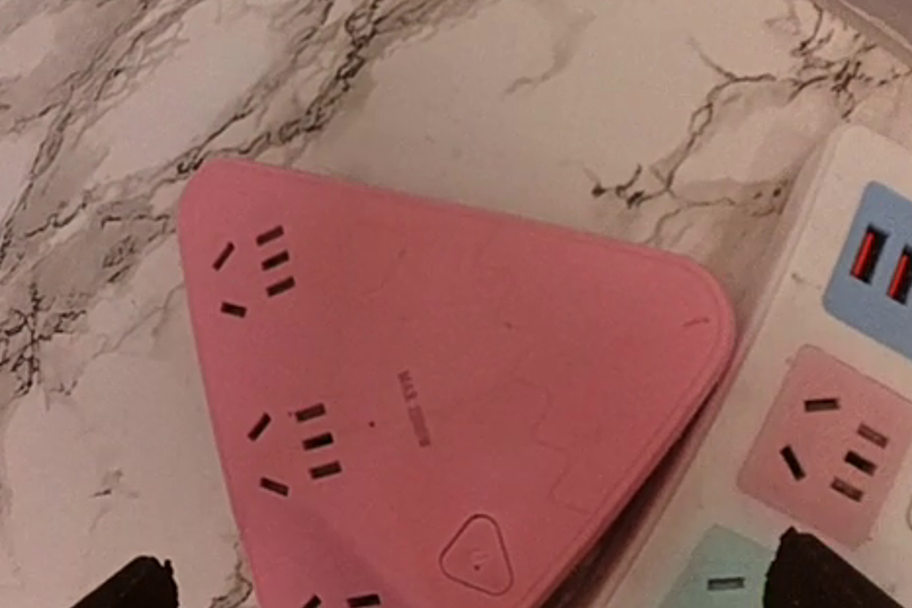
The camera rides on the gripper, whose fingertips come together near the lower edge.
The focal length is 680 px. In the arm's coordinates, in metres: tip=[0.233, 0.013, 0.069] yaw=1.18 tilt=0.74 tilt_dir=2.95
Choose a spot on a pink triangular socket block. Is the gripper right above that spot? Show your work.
Pink triangular socket block: at (433, 401)
Where the gripper would land: (489, 566)
Offset right in the image ≈ -0.011 m
Offset up in the image ≈ 0.034 m
Image right, in the arm's axes = (cos(yaw), sin(yaw)) = (cos(1.18), sin(1.18)) = (0.381, 0.925)
Image up, in the arm's axes = (-sin(yaw), cos(yaw)) = (-0.925, 0.381)
Move = offset right × image right + offset up × image up = -0.011 × (0.381, 0.925) + 0.034 × (-0.925, 0.381) = (-0.036, 0.003) m
Goal = tip + move = (0.233, 0.013) + (-0.036, 0.003) = (0.197, 0.016) m
Length of the move = √((-0.036)² + 0.003²) = 0.036 m
Lined up (within 0.02 m)? 0.036 ≥ 0.02, so no
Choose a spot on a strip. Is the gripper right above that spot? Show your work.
Strip: at (903, 382)
Where the gripper would land: (489, 566)
Offset right in the image ≈ 0.090 m
Offset up in the image ≈ 0.031 m
Image right, in the arm's axes = (cos(yaw), sin(yaw)) = (cos(1.18), sin(1.18)) = (0.381, 0.925)
Image up, in the arm's axes = (-sin(yaw), cos(yaw)) = (-0.925, 0.381)
Move = offset right × image right + offset up × image up = 0.090 × (0.381, 0.925) + 0.031 × (-0.925, 0.381) = (0.006, 0.095) m
Goal = tip + move = (0.233, 0.013) + (0.006, 0.095) = (0.239, 0.108) m
Length of the move = √(0.006² + 0.095²) = 0.095 m
Lined up (within 0.02 m)? 0.095 ≥ 0.02, so no
